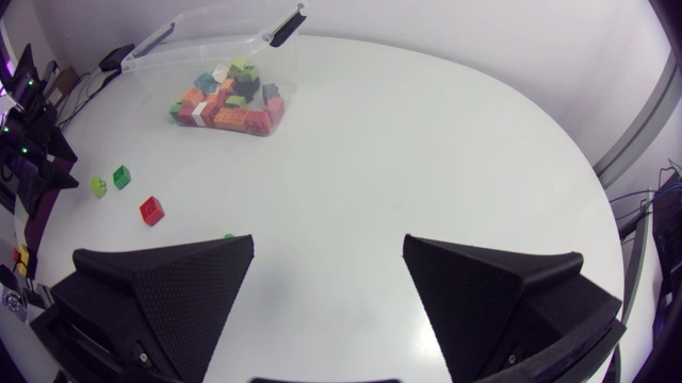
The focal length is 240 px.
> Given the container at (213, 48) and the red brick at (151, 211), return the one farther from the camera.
The red brick is the farther one.
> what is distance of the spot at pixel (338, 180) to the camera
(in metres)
Roughly 0.327 metres from the viewpoint.
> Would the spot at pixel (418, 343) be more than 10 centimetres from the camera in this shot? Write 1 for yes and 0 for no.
1
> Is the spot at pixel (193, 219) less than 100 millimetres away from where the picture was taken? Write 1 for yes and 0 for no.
0
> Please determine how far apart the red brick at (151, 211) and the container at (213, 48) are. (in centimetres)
Close to 24.8 centimetres.
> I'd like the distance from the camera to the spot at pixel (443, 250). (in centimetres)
It's 7.2 centimetres away.
